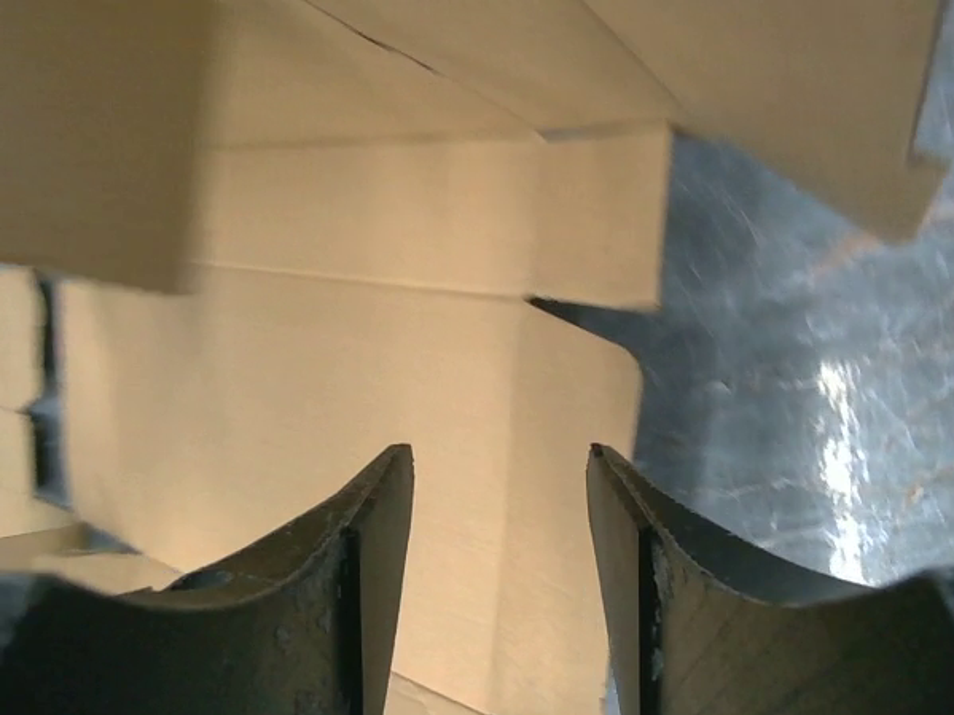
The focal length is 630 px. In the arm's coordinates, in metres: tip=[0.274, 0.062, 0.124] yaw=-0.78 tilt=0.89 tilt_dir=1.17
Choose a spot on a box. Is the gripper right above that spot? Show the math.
Box: pixel (341, 182)
Where the gripper would land: (614, 408)
Gap right in the image ≈ -0.131 m
Gap up in the image ≈ 0.103 m
Image right, in the arm's axes = (cos(yaw), sin(yaw)) = (cos(-0.78), sin(-0.78)) = (0.711, -0.703)
Image up, in the arm's axes = (-sin(yaw), cos(yaw)) = (0.703, 0.711)
Move = gap right × image right + gap up × image up = -0.131 × (0.711, -0.703) + 0.103 × (0.703, 0.711) = (-0.021, 0.165) m
Goal = tip + move = (0.274, 0.062) + (-0.021, 0.165) = (0.253, 0.227) m
Distance to move = √((-0.021)² + 0.165²) = 0.166 m
Lined up (within 0.02 m)? 0.166 ≥ 0.02, so no
